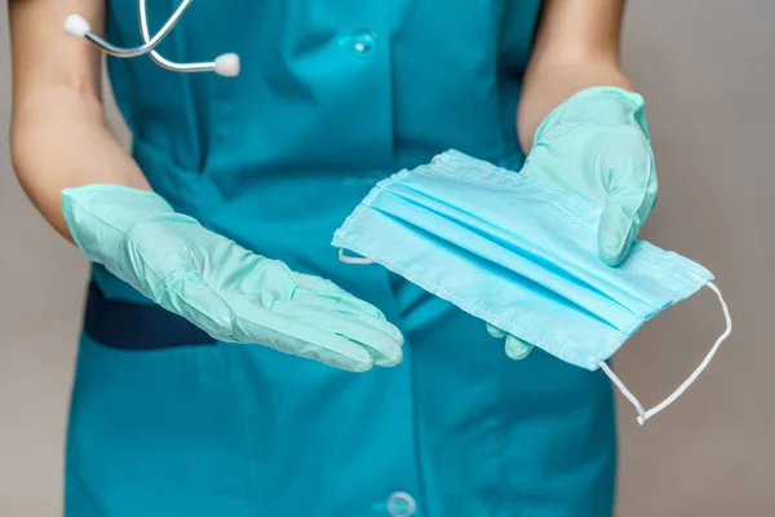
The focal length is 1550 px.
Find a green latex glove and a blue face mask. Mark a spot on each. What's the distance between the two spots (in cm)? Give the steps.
Green latex glove: pixel (225, 281), depth ≈ 73.1 cm
Blue face mask: pixel (518, 260), depth ≈ 74.4 cm
Offset across the image ≈ 14.0 cm
Depth offset = 74.4 − 73.1 = 1.3 cm
Distance = √(offset across the image² + depth offset²) = √(14.0² + 1.3²) = 14.1 cm
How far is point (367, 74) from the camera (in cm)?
77.7
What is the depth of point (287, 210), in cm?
80.7
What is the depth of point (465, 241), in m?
0.753
